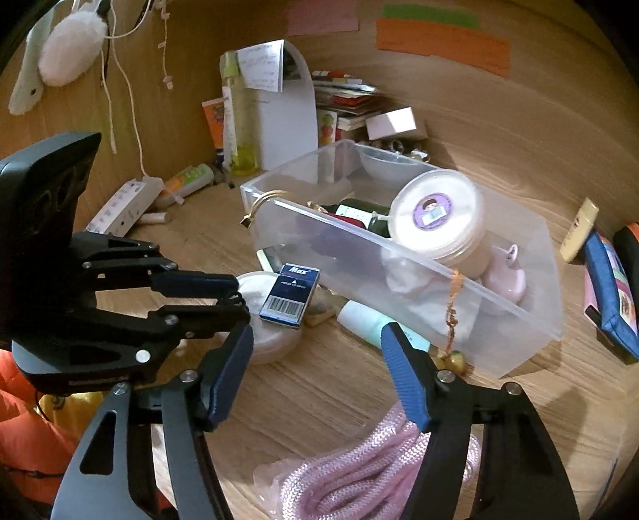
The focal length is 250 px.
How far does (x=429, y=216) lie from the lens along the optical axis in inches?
5.53

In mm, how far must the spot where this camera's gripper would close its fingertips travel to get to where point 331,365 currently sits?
48

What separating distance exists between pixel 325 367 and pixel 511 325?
0.125 meters

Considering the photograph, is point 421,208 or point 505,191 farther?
point 505,191

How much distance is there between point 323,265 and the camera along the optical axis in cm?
19.3

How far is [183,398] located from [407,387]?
78 mm

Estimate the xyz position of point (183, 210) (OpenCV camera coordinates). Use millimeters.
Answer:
(-194, -83, 320)

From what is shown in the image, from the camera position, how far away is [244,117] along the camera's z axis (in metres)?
0.325

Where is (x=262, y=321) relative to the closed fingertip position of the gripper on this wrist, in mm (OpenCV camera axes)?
(-36, -1, 27)

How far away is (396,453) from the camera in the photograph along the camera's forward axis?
10.1 centimetres

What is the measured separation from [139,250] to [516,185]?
1.507 ft

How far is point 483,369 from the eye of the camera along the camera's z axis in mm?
146

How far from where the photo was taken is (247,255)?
24.7 centimetres

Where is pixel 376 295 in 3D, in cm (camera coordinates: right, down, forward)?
(4.5, 2.1, 17.5)

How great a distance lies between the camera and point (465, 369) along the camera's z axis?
15.0 centimetres

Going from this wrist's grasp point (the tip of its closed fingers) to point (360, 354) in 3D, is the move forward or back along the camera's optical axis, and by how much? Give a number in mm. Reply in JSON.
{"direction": "forward", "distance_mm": 39}

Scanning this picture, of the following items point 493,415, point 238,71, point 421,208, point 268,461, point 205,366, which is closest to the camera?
point 493,415

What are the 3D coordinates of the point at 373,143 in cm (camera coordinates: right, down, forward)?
(8.0, -17.0, 30.6)

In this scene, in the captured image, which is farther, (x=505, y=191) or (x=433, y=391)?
(x=505, y=191)

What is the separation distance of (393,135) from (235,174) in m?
0.260

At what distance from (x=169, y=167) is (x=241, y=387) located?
0.391 metres

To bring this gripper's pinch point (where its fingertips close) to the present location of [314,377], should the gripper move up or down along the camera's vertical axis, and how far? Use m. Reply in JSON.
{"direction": "down", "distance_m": 0.039}

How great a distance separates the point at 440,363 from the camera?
14.3 centimetres

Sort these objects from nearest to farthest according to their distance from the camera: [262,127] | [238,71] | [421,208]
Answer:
[421,208] → [238,71] → [262,127]

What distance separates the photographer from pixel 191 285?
14.4 centimetres

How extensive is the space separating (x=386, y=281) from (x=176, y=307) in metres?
0.130

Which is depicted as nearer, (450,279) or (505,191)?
(450,279)
